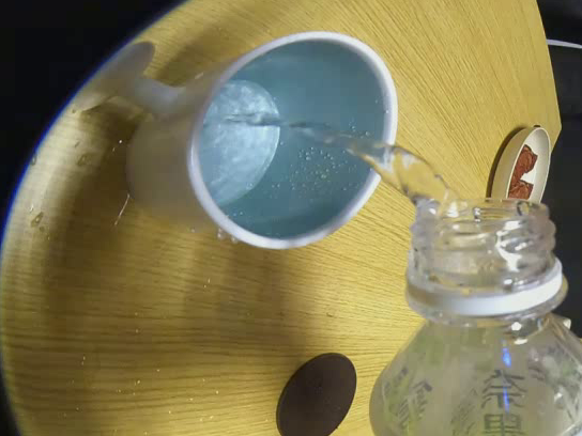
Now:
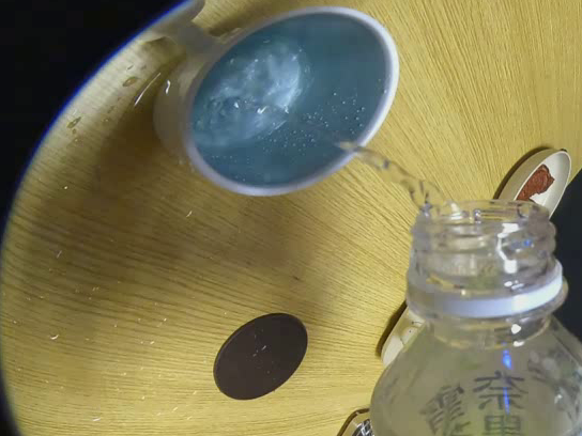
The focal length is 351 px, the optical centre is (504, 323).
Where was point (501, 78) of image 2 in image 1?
[461, 71]
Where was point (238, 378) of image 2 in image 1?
[301, 426]
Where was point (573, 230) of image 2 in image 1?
[567, 196]
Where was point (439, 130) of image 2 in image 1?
[420, 136]
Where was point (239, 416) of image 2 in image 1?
out of view
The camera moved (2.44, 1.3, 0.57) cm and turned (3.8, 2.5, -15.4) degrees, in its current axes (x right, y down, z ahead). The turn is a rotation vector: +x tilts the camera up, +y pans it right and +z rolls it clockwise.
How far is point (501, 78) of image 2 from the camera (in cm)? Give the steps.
Match in image 1: (461, 71)
Lens distortion: too large to triangulate
Depth by eye ≈ 27.0 cm
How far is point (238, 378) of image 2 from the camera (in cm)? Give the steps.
Match in image 1: (301, 426)
Lens distortion: too large to triangulate
Depth by eye ≈ 25.1 cm
